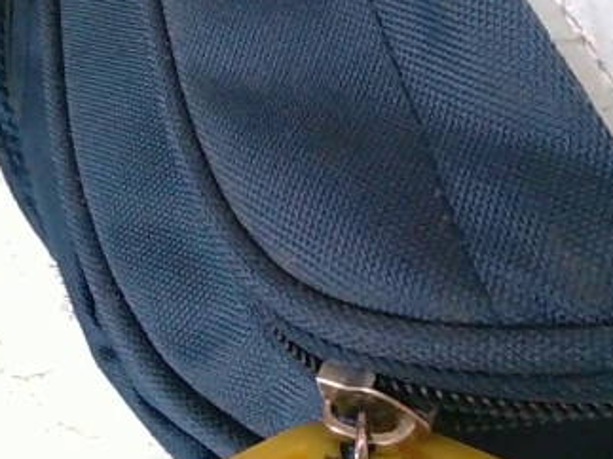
Q1. What's the depth to point [29, 384]?
A1. The depth is 296 millimeters.

Q2. Compute the depth of point [260, 40] in camera coordinates.
A2. That's 115 millimeters.

Q3. Measure how far point [414, 315] and point [454, 349] are from each other.
A3. Estimated: 7 millimeters.

Q4. closer one? point [380, 344] / point [38, 344]
A4. Closer: point [380, 344]

Q5. which of point [38, 334] and point [414, 315] does the camera see from farther away
A5. Point [38, 334] is more distant.

Q6. Need depth of point [454, 349] from the camera.
A6. Roughly 86 millimeters.

Q7. Point [380, 344] to point [260, 40], how far?
A7. Roughly 53 millimeters.

